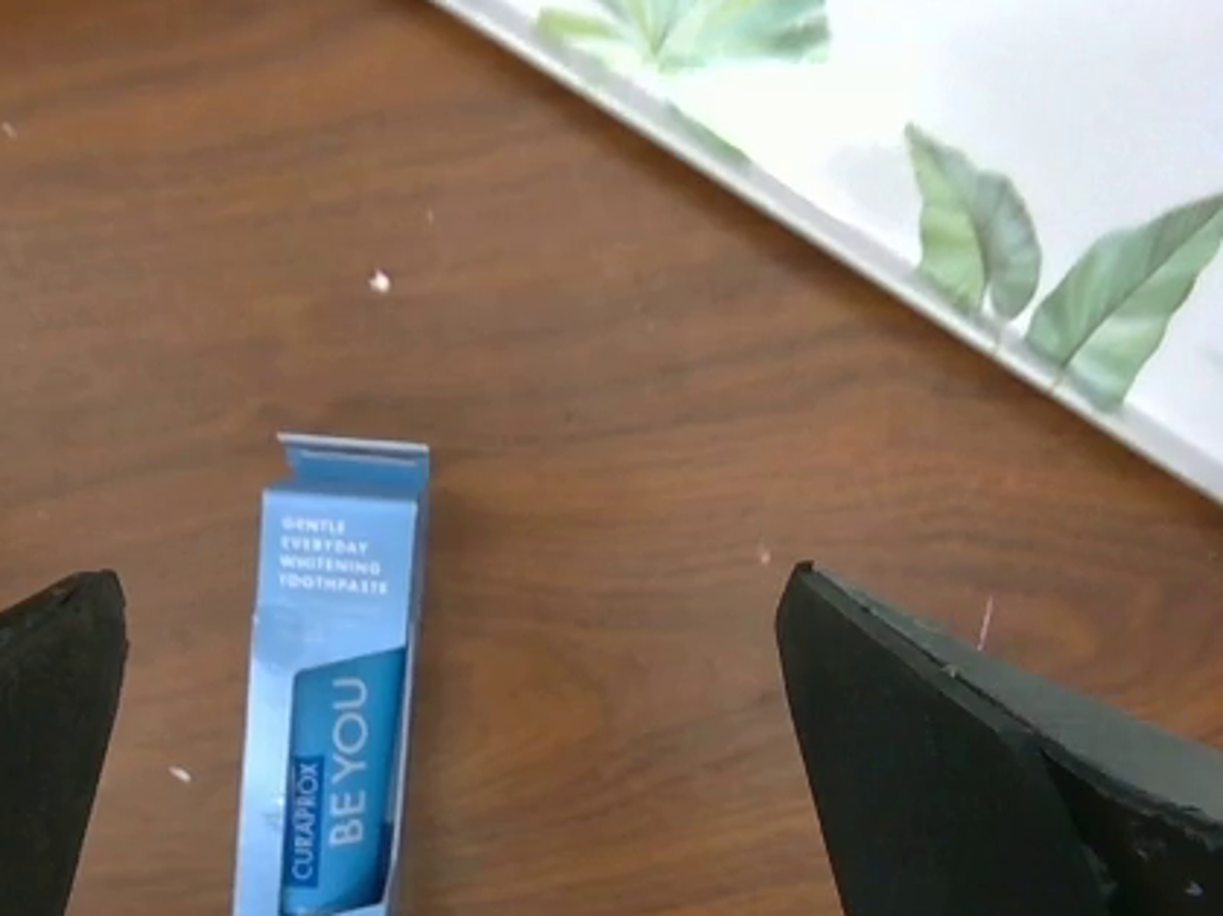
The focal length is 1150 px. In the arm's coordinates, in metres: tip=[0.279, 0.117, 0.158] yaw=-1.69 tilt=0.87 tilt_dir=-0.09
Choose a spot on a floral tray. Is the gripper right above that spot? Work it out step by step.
Floral tray: pixel (1002, 10)
Going straight down, the gripper lands at: (477, 525)
Offset right in the image: about 0.131 m
Offset up in the image: about 0.128 m
Image right, in the arm's axes = (cos(yaw), sin(yaw)) = (cos(-1.69), sin(-1.69)) = (-0.119, -0.993)
Image up, in the arm's axes = (-sin(yaw), cos(yaw)) = (0.993, -0.119)
Move = offset right * image right + offset up * image up = 0.131 * (-0.119, -0.993) + 0.128 * (0.993, -0.119) = (0.112, -0.145) m
New position = tip + move = (0.279, 0.117) + (0.112, -0.145) = (0.391, -0.028) m
Distance to move = sqrt(0.112^2 + (-0.145)^2) = 0.183 m
Lined up (within 0.02 m)? 0.183 >= 0.02, so no
